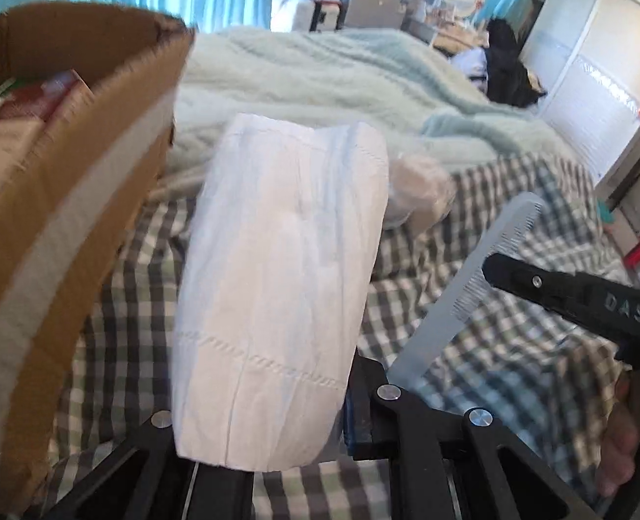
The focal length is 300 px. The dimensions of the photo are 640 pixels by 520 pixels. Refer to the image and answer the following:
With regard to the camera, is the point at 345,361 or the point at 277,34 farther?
the point at 277,34

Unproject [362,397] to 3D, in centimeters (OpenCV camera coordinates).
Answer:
(1.2, 3.8, 7.7)

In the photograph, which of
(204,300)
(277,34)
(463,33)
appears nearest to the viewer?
(204,300)

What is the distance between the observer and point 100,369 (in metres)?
0.151

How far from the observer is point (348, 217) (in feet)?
0.267

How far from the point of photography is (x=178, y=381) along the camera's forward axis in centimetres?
5.8

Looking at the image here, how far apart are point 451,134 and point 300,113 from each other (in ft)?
0.687

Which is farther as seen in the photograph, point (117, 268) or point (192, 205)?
point (192, 205)

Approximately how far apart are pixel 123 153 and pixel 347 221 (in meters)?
0.111

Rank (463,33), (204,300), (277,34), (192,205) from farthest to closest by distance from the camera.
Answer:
(463,33)
(277,34)
(192,205)
(204,300)

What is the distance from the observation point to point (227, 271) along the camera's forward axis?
67mm

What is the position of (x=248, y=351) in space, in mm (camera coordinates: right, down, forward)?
(-16, 20, 64)

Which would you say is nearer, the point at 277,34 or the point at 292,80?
the point at 292,80

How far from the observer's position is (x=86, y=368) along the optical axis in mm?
146

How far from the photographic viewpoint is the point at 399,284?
23.5 centimetres

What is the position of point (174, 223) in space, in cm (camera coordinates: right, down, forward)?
(-11.1, -2.8, 21.2)

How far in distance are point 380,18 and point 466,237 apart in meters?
1.940

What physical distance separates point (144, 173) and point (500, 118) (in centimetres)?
42.3

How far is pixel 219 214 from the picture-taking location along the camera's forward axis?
0.072 metres

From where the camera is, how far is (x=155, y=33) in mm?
143

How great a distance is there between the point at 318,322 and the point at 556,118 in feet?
9.049

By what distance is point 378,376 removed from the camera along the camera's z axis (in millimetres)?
87

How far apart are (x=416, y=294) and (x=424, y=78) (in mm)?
455
